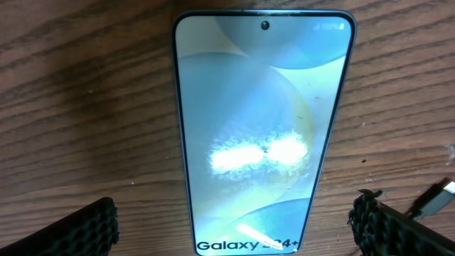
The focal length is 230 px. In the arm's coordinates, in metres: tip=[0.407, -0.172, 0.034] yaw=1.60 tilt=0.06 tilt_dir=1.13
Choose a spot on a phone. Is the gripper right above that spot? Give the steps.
Phone: at (259, 135)
Where the gripper would land: (223, 162)
Gap right in the picture: about 0.018 m
Gap up in the picture: about 0.017 m
Picture right, in the arm's axes = (cos(yaw), sin(yaw)) = (cos(1.60), sin(1.60)) = (-0.029, 1.000)
Picture up, in the arm's axes = (-sin(yaw), cos(yaw)) = (-1.000, -0.029)
Move = gap right * picture right + gap up * picture up = 0.018 * (-0.029, 1.000) + 0.017 * (-1.000, -0.029) = (-0.018, 0.018) m
New position = tip + move = (0.407, -0.172) + (-0.018, 0.018) = (0.389, -0.154) m
Distance to move = sqrt((-0.018)^2 + 0.018^2) = 0.025 m
Lined up (within 0.02 m)? 0.025 >= 0.02, so no
